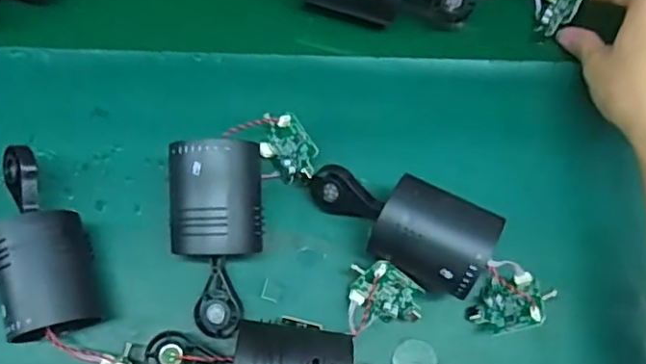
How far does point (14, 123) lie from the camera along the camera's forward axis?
38.9 centimetres

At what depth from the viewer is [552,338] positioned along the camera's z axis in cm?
39.1

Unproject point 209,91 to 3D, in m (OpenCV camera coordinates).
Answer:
(-0.080, -0.061, 0.415)

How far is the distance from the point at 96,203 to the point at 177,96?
3.60 inches

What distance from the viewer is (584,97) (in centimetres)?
42.1

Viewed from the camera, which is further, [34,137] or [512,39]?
[512,39]

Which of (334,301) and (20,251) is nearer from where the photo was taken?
(20,251)

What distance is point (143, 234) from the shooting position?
14.90 inches

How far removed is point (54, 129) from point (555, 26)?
35.8 centimetres

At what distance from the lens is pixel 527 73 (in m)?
0.431

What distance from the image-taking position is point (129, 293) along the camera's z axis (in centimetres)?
36.8

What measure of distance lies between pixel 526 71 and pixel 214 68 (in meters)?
0.216

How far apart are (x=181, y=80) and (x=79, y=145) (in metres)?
0.082

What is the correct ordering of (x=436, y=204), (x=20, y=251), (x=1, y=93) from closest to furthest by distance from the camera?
(x=20, y=251) → (x=436, y=204) → (x=1, y=93)

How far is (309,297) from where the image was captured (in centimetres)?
37.4

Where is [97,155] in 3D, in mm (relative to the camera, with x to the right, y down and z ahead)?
(-152, -17, 391)

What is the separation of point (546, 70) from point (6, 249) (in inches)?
14.39

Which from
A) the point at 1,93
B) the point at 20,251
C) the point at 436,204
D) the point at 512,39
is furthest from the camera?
the point at 512,39

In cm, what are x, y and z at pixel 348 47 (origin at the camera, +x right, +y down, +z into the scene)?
(1.9, -10.7, 50.0)

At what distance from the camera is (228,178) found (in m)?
0.332

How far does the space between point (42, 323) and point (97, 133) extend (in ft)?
0.465

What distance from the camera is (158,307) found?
0.370 m
